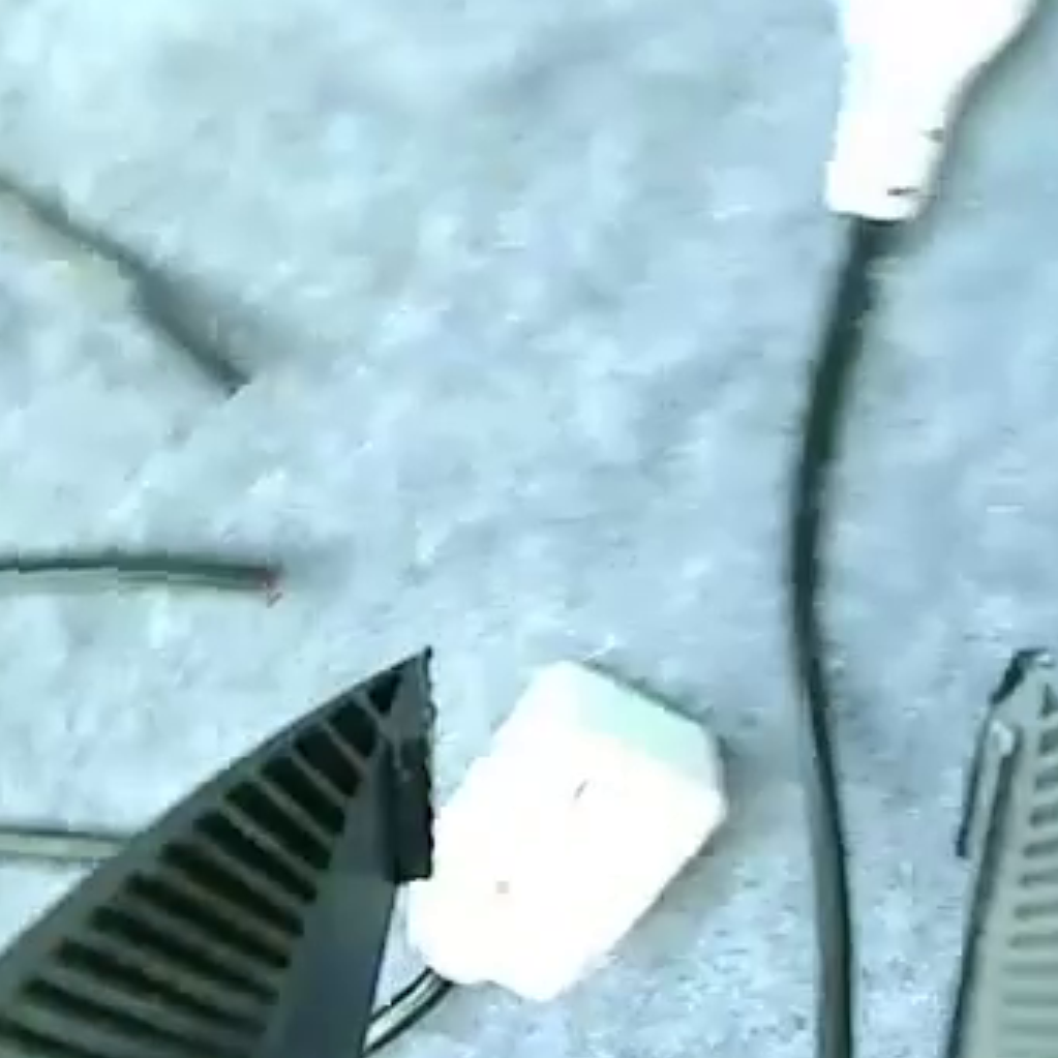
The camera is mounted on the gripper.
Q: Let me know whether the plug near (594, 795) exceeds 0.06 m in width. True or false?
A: false
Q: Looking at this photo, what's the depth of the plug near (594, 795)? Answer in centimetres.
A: Its depth is about 19.7 cm.
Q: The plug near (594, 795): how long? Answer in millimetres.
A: It's 53 mm long.
